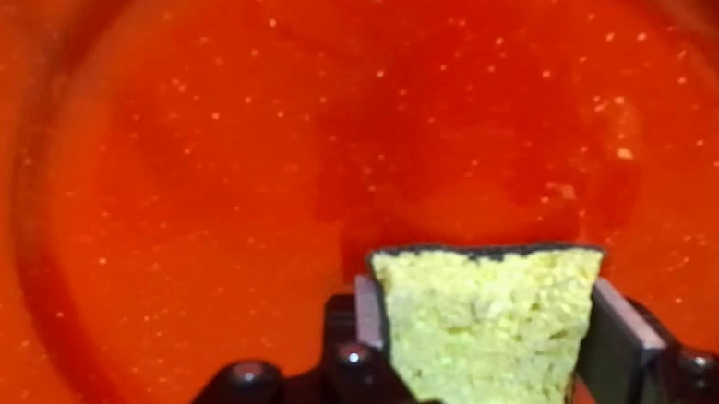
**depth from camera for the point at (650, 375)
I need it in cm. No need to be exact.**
Close to 13 centimetres.

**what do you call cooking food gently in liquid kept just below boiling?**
simmering

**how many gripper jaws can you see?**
there are two.

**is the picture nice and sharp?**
no, it's fairly soft and a bit blurry.

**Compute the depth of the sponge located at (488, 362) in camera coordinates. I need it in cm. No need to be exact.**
Maybe 15 centimetres.

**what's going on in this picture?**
a gripper is holding a yellow sponge with a dark edge over a shiny red-orange surface with little specks on it.

